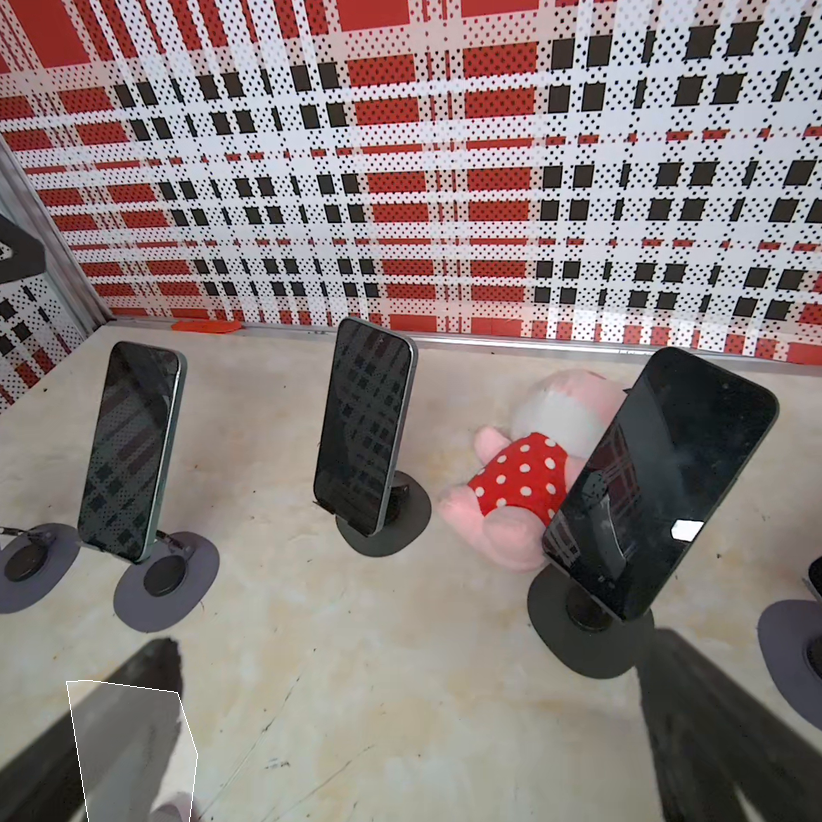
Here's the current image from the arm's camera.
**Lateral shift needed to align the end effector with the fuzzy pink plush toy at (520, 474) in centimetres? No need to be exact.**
I'd say 9 cm to the right.

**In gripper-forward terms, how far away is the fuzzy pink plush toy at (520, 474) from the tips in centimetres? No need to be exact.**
That'd be 23 cm.

